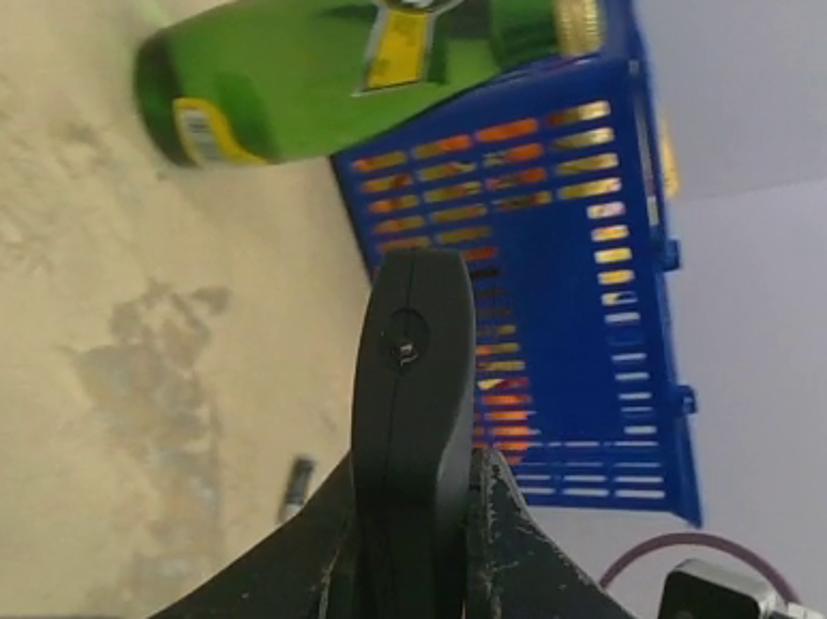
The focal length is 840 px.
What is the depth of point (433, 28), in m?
0.316
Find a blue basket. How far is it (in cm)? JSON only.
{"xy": [532, 176], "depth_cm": 52.1}
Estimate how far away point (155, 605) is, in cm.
30.7
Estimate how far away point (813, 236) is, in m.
0.942
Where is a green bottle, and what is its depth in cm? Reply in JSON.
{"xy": [283, 76], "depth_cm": 32.0}
